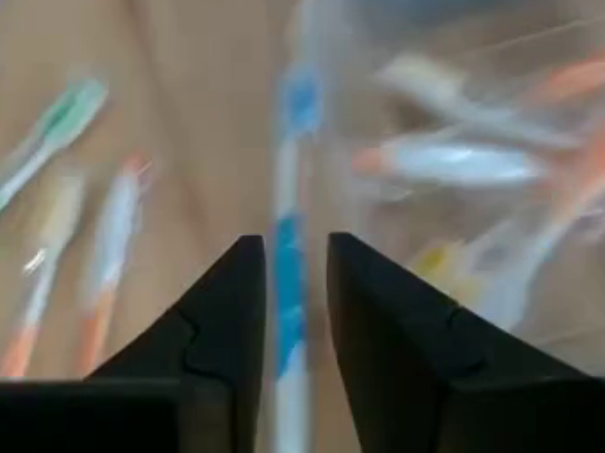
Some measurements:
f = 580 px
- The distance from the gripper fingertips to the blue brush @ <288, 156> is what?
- 14.1 cm
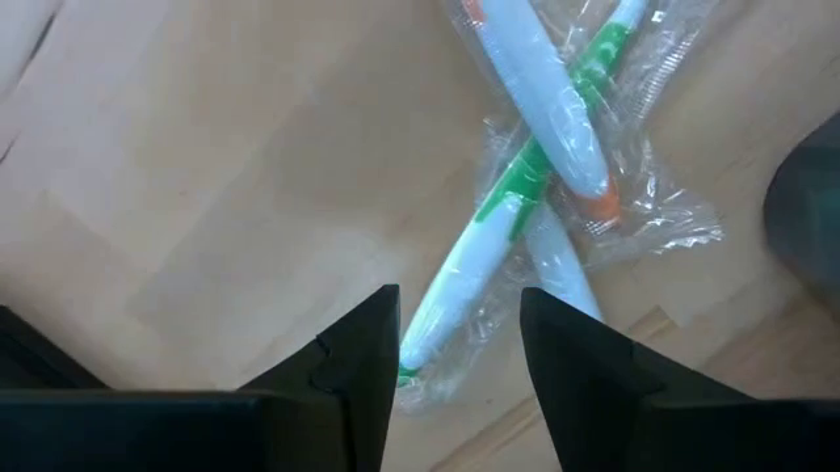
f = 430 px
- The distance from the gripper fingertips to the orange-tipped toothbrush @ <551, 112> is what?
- 5.5 cm
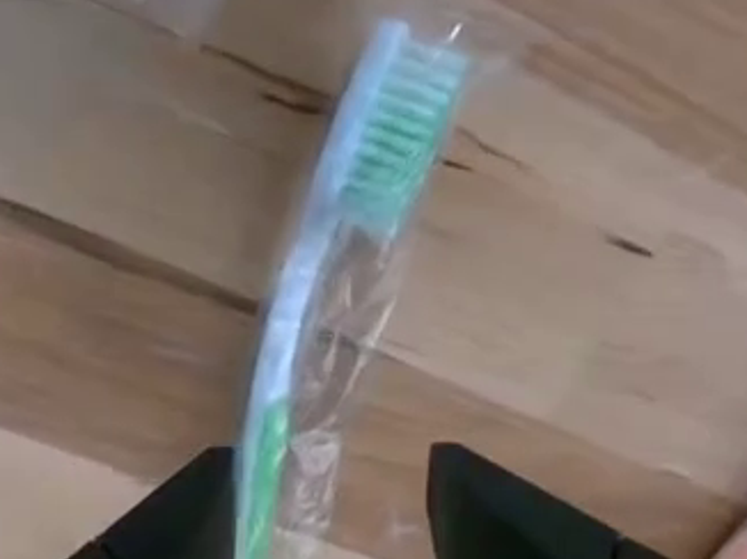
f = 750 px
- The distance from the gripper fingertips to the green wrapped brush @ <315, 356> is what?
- 3.6 cm
